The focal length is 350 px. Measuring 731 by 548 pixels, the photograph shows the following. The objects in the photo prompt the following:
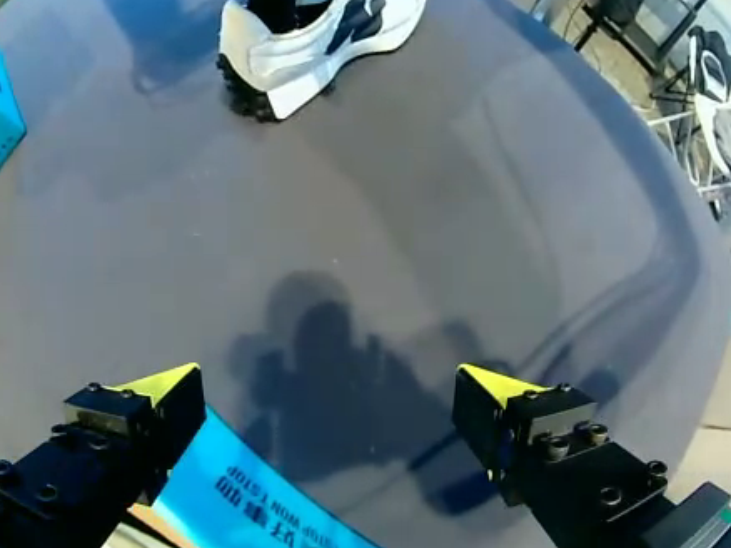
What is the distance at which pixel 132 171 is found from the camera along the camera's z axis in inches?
11.46

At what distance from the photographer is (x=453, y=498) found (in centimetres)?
27.7

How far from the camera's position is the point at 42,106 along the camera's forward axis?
0.945ft

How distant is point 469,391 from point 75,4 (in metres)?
0.769

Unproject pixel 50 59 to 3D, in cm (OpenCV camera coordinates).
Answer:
(-48.0, -31.9, 29.9)

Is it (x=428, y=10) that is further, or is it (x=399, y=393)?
(x=428, y=10)

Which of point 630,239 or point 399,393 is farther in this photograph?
point 630,239

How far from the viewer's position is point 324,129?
31.7 centimetres

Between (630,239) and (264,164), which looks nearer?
(264,164)

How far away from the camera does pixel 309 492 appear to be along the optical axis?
266 millimetres

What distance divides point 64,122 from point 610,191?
0.681 metres

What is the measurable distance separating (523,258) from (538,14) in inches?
30.66

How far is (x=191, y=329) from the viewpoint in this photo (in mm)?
277

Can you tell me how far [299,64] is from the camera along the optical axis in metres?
0.265

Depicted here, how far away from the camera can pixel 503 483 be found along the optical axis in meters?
0.079

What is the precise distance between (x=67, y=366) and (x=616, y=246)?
1.990ft

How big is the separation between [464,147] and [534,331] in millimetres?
192

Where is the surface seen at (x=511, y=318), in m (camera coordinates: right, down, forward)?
(0.136, 0.043, 0.307)

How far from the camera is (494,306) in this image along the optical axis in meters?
0.307

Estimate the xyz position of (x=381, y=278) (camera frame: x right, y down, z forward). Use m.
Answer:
(0.014, 0.004, 0.301)

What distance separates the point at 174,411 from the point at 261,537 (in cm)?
15.2
